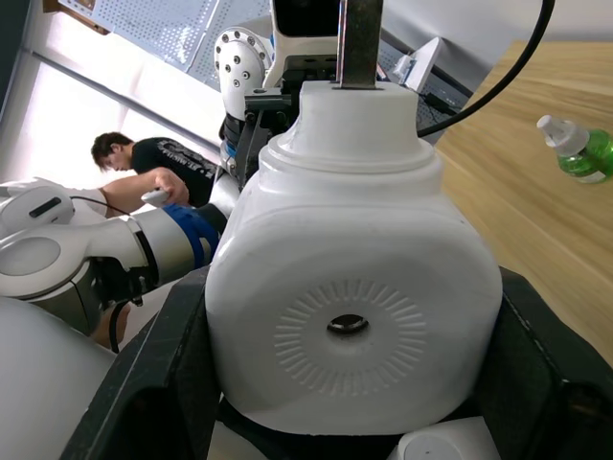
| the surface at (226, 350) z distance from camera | 7.1 cm. |
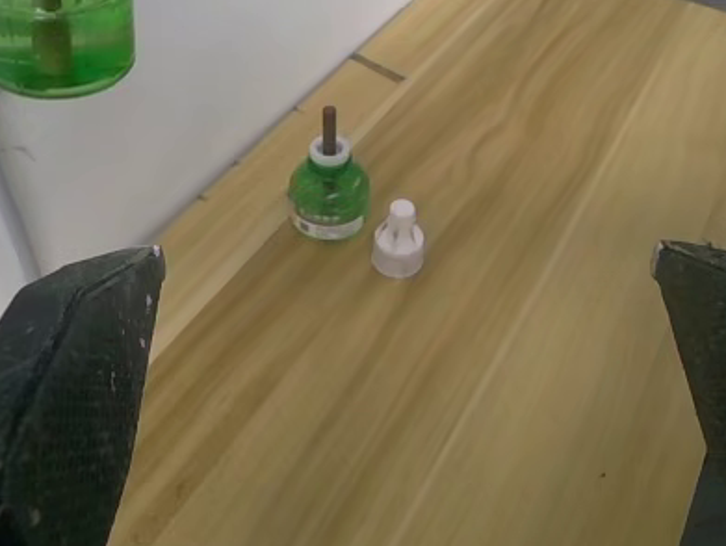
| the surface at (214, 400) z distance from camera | 36.4 cm. |
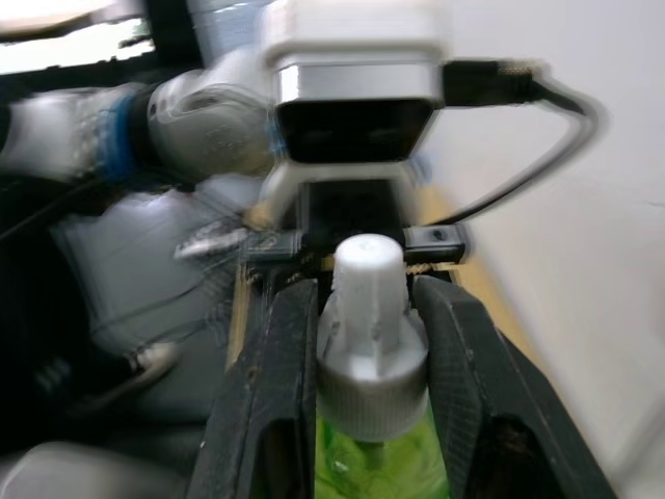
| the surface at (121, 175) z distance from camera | 24.2 cm. |
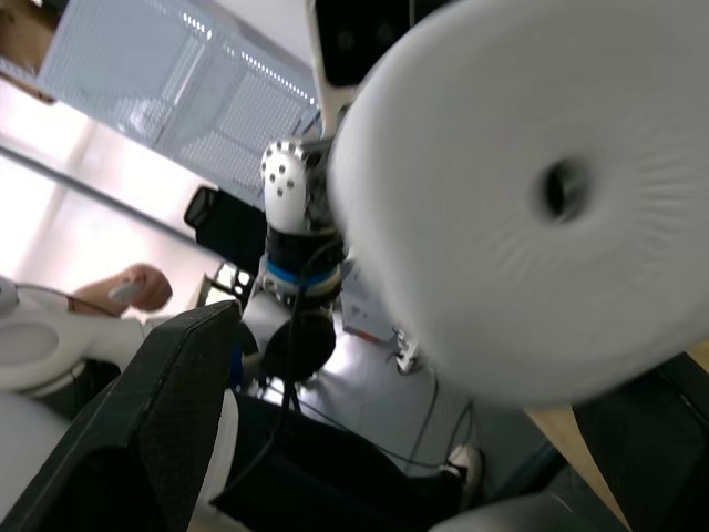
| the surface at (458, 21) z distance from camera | 5.5 cm. |
